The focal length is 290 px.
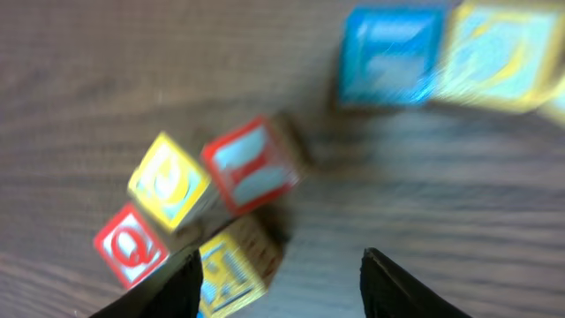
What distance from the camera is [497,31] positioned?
8.6 cm

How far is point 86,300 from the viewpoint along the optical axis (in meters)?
0.176

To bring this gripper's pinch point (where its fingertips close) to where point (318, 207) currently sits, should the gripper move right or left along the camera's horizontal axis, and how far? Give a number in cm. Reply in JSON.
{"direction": "right", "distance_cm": 1.8}

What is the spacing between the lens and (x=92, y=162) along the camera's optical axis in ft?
0.543

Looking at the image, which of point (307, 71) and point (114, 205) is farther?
point (114, 205)

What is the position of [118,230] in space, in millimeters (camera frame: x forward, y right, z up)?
(126, -71, -32)

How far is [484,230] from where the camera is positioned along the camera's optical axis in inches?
4.73

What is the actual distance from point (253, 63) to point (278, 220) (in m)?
0.077

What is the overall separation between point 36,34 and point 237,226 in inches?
6.54

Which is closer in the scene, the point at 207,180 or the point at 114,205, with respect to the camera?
the point at 207,180

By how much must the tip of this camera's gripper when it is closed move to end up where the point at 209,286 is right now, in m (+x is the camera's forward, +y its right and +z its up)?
(0.023, -0.029, -0.018)

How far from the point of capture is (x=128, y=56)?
15.3 cm

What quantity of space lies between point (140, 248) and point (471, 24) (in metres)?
0.149

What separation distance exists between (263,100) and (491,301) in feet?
0.441

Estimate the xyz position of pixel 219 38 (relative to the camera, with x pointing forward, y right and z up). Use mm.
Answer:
(140, -30, 59)

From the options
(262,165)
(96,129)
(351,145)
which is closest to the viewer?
(262,165)

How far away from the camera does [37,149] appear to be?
175mm

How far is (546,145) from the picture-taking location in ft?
0.368

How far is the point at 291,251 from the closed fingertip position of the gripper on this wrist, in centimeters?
4.8

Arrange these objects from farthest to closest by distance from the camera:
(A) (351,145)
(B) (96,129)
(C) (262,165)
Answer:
(B) (96,129) → (A) (351,145) → (C) (262,165)

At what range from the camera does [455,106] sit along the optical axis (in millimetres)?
118

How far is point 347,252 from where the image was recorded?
0.442 feet

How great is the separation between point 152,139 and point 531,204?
0.178 meters

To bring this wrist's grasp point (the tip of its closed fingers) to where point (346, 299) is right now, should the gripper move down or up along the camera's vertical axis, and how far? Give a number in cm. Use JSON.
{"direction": "down", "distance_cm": 3.3}

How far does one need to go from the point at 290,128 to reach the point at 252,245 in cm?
5.6

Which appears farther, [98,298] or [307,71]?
[98,298]

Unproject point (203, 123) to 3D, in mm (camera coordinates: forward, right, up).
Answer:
(146, -39, 18)
